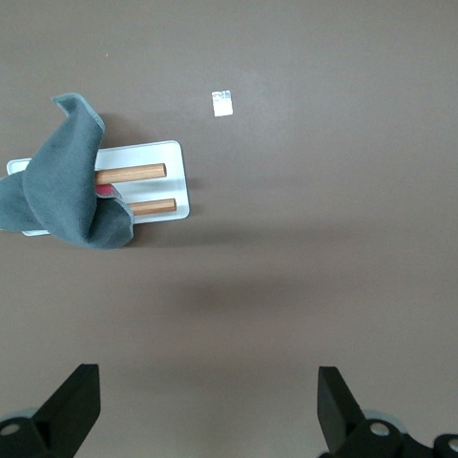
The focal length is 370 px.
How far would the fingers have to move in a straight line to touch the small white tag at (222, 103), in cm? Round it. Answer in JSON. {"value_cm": 40}
